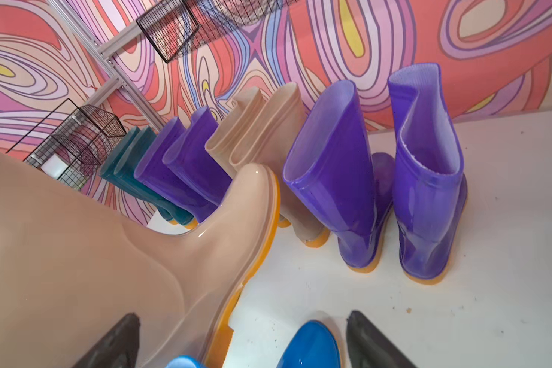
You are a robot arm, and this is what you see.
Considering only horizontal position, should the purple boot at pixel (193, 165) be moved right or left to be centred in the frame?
Right.
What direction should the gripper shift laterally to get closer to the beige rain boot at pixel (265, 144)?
Right.
